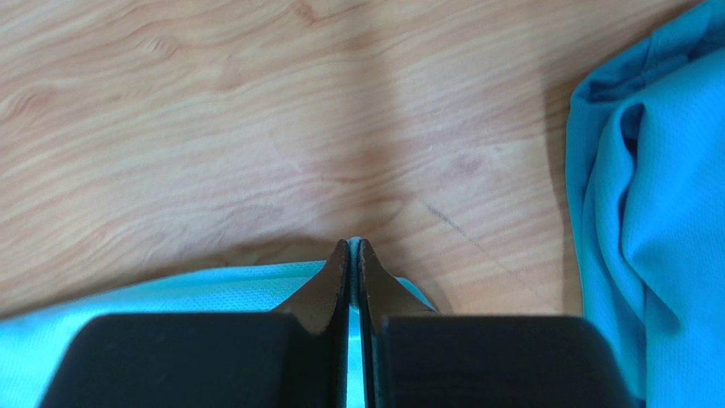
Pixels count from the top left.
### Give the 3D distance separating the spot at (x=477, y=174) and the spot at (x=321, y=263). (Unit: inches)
3.0 inches.

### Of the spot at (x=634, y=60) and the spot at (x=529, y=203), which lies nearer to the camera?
The spot at (x=634, y=60).

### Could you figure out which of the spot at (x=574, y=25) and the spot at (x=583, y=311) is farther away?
The spot at (x=583, y=311).

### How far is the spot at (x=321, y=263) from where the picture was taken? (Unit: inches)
6.4 inches.

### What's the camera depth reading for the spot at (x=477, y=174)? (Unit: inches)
5.8 inches.

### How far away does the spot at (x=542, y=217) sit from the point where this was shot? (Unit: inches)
6.0 inches.

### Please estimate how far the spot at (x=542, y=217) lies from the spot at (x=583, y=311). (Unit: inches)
1.8 inches.

